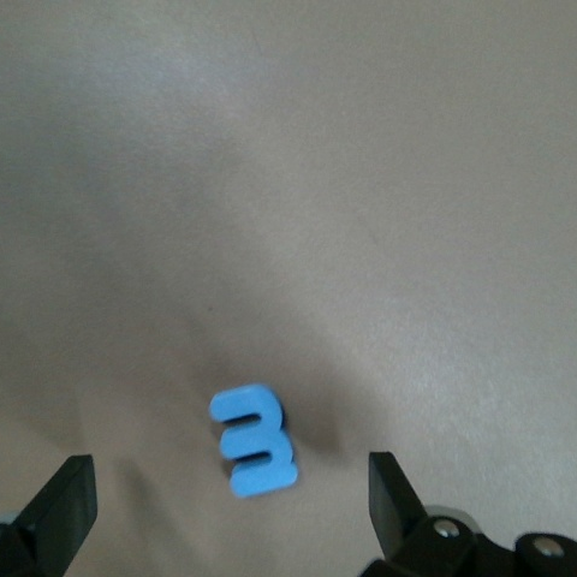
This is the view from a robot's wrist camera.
Tell me how long the light blue letter is, end to end. A rough figure will do. 4 cm
